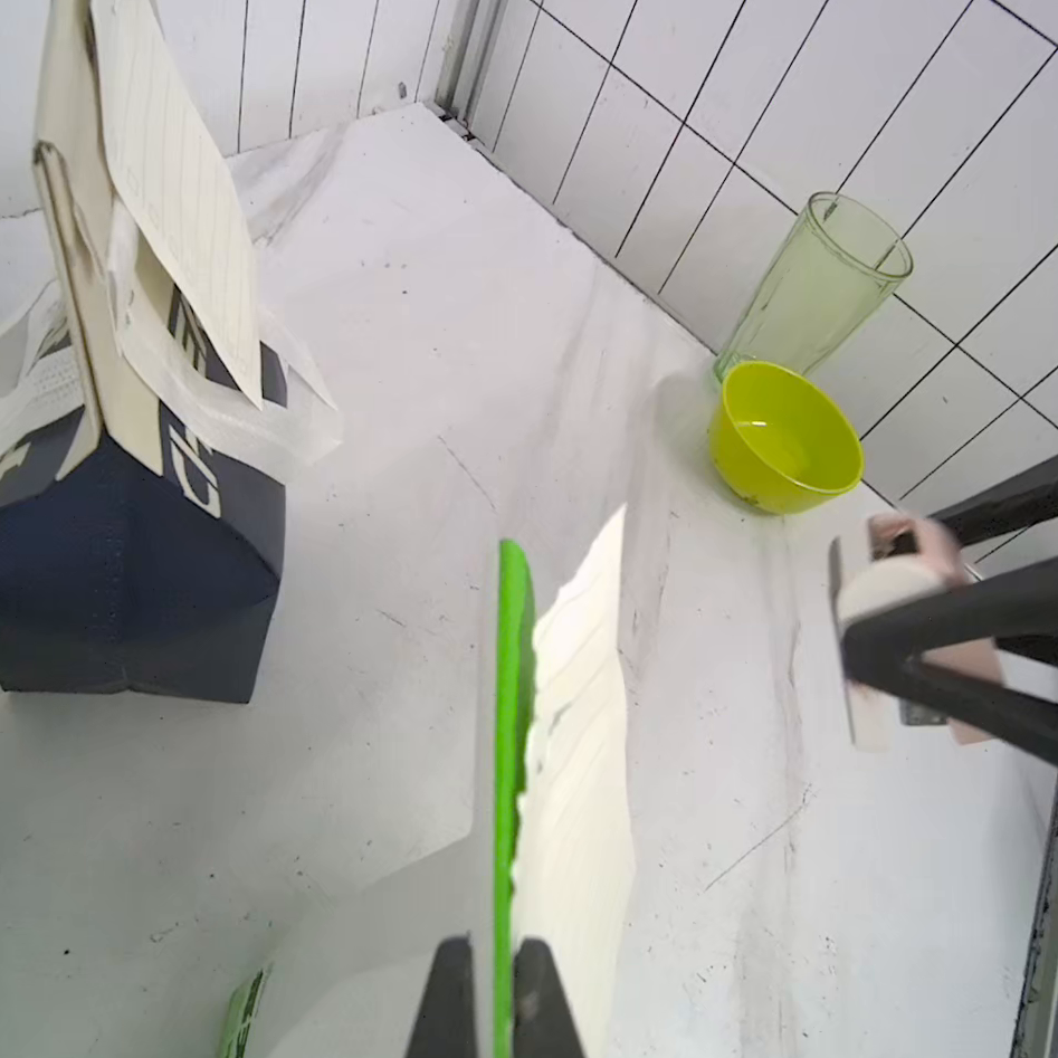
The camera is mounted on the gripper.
To fit around the yellow-green bowl near 799,430, the fingers should spread 4.3 inches.
